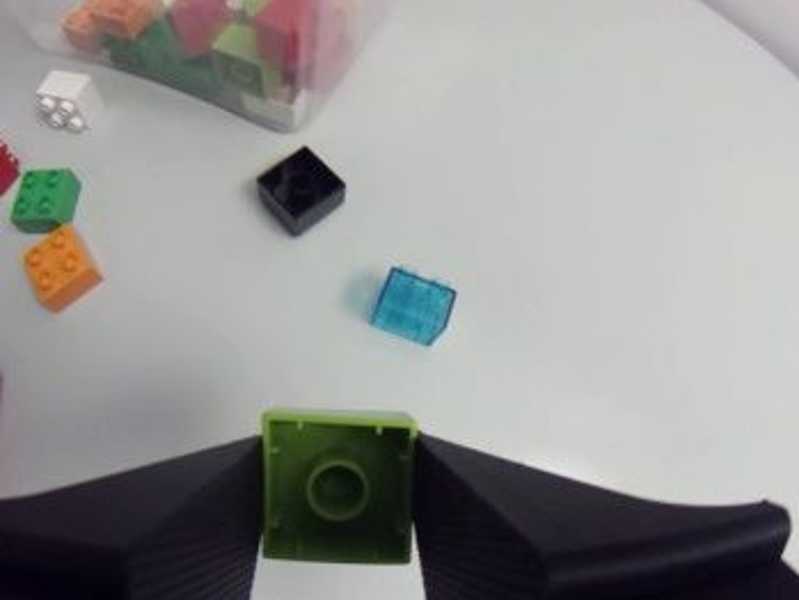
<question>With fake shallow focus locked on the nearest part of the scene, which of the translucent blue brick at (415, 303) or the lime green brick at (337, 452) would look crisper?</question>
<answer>The lime green brick</answer>
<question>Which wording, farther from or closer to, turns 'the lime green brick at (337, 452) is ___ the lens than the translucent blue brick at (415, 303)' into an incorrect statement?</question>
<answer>Farther from</answer>
